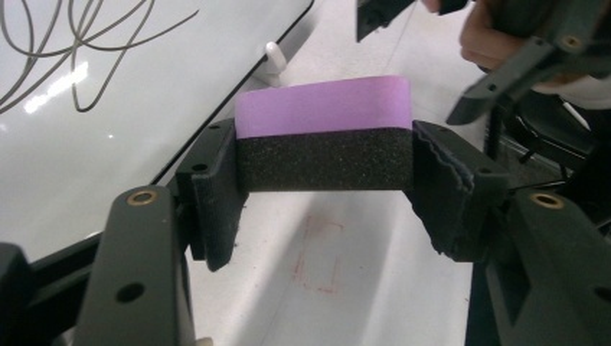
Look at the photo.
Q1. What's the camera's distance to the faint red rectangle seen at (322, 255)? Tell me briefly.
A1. Along the camera's viewing axis, the faint red rectangle seen at (322, 255) is 0.191 m out.

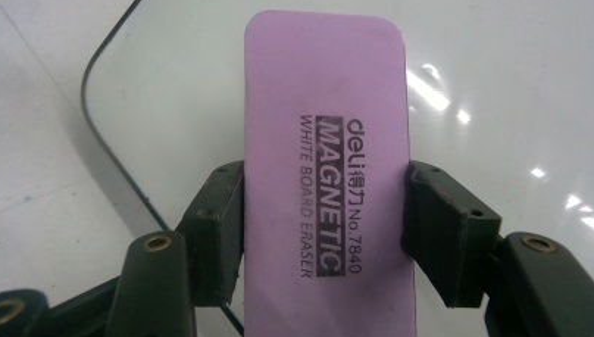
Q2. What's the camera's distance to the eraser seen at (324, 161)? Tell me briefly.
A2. Along the camera's viewing axis, the eraser seen at (324, 161) is 0.087 m out.

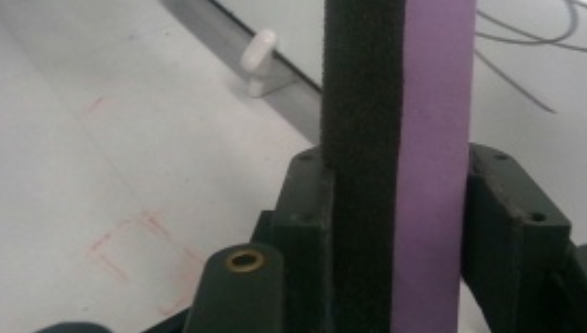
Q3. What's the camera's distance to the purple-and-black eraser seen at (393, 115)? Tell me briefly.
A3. Along the camera's viewing axis, the purple-and-black eraser seen at (393, 115) is 0.086 m out.

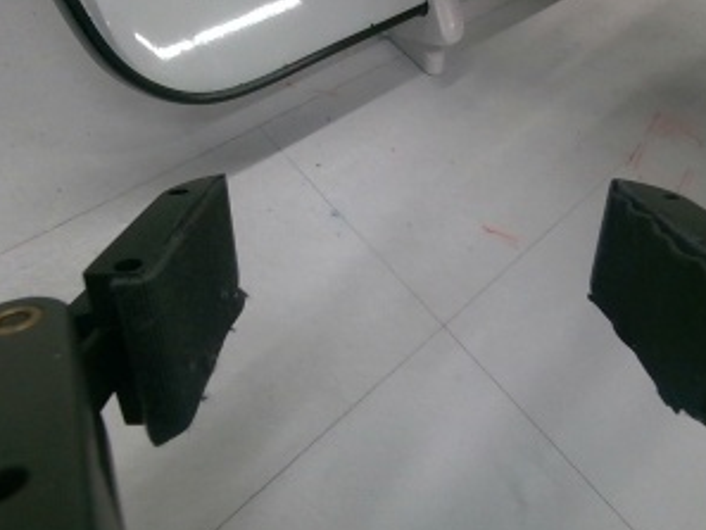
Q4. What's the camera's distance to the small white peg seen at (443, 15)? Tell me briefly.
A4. Along the camera's viewing axis, the small white peg seen at (443, 15) is 0.183 m out.

